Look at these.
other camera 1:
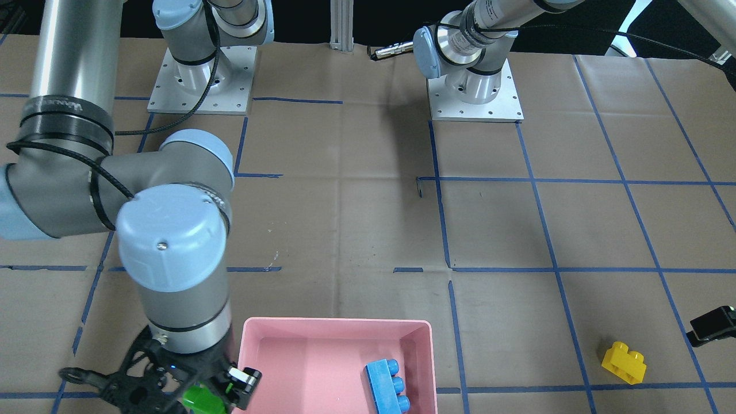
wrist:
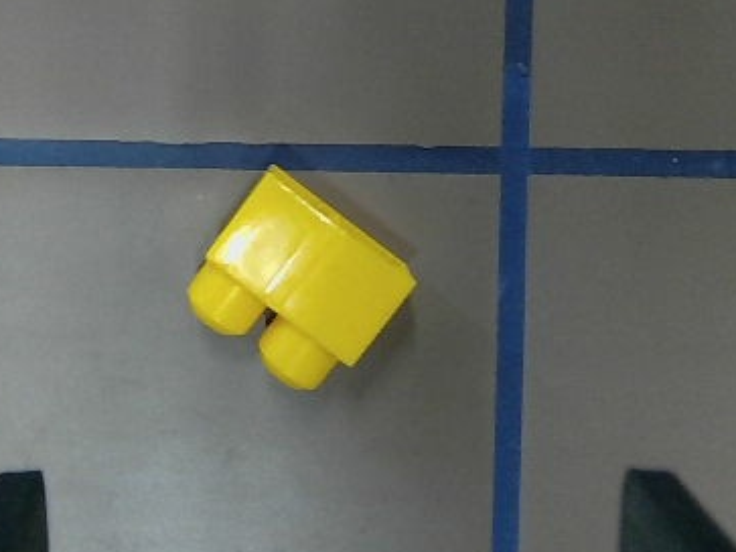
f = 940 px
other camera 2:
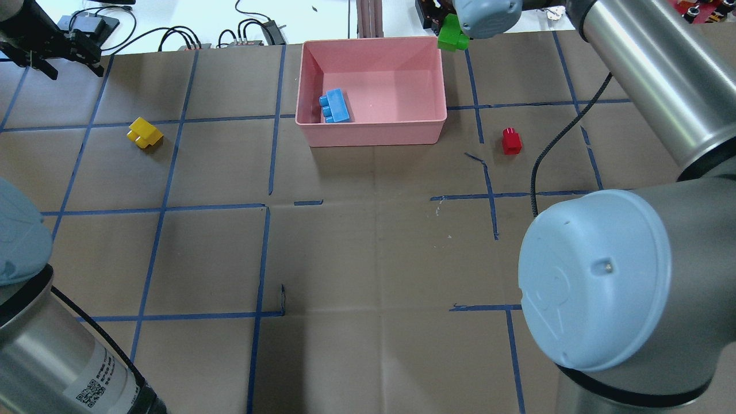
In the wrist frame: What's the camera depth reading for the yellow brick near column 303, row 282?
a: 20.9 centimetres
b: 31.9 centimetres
b

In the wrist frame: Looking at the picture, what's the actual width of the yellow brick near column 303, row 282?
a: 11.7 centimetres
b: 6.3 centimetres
b

